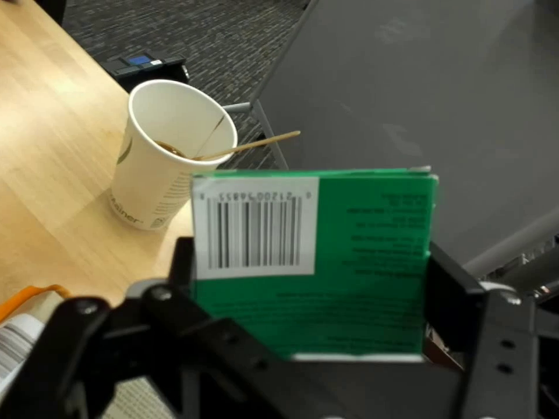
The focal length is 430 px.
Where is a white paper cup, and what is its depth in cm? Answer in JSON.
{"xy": [150, 180], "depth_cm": 32.0}
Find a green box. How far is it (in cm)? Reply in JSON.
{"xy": [371, 233], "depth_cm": 14.8}
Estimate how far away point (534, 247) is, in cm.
99.6
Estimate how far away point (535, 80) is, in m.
0.975
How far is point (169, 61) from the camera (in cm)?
177.0
